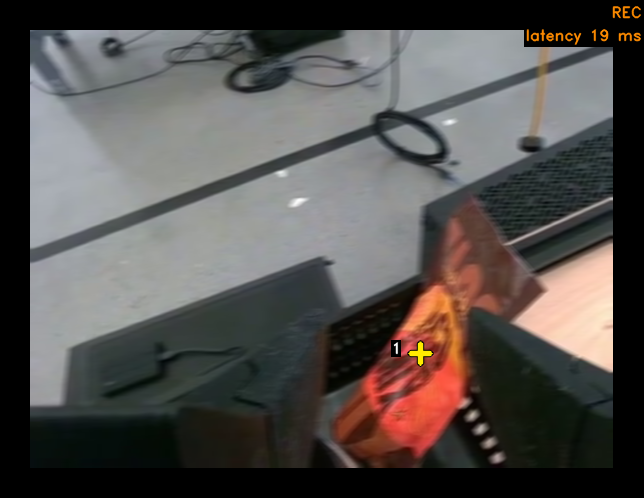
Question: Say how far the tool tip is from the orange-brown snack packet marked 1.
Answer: roughly 0.064 meters

